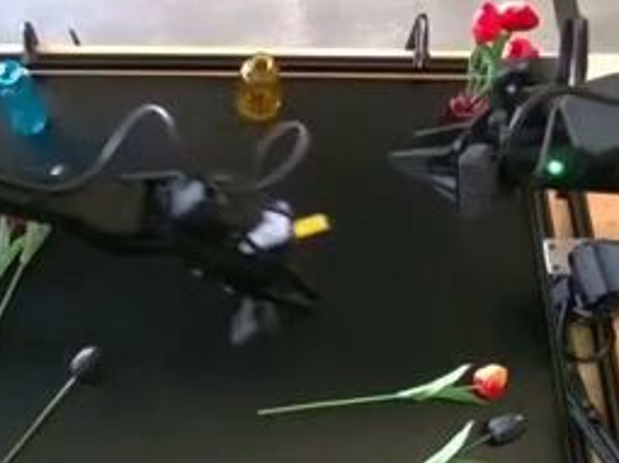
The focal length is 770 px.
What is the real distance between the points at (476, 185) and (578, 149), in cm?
9.3
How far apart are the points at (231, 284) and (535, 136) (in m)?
0.354
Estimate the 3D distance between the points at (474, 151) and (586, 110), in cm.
8.3
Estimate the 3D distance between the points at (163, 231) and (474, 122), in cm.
30.8
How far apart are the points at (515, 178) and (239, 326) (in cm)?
31.2
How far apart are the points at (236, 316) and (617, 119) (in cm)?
42.0
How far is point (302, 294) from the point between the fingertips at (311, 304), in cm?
1.6
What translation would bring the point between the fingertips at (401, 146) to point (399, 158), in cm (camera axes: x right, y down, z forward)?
-0.9, 1.2, -2.9
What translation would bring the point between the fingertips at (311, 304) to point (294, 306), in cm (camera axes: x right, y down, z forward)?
-2.2, -0.2, -2.7
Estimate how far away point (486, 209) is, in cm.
59.0
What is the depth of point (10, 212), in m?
0.728
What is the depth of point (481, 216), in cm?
59.2
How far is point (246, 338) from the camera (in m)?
0.785
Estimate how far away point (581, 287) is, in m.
0.926
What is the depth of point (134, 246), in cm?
75.8
